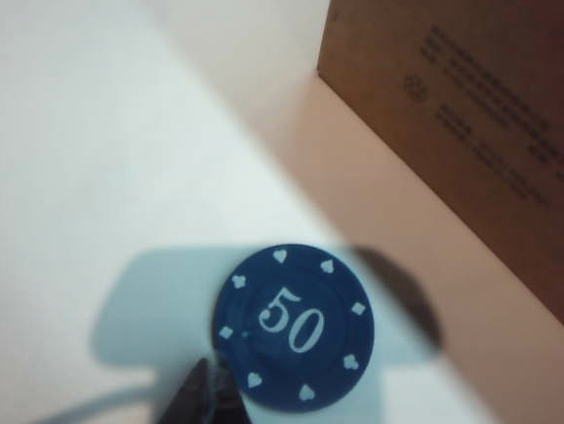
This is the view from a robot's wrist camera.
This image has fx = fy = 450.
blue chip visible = yes
